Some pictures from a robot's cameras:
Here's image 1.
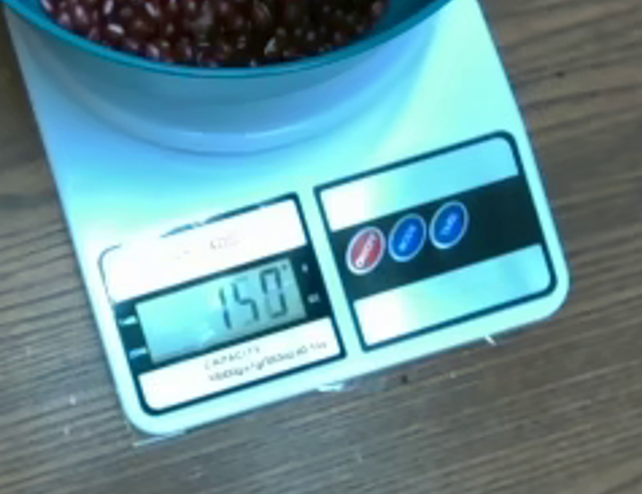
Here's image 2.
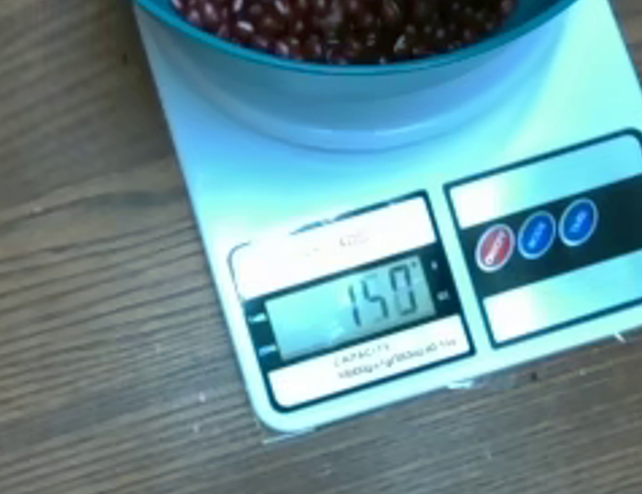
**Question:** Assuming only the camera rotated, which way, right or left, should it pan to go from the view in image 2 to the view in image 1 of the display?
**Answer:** right

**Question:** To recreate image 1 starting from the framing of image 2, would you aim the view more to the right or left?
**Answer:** right

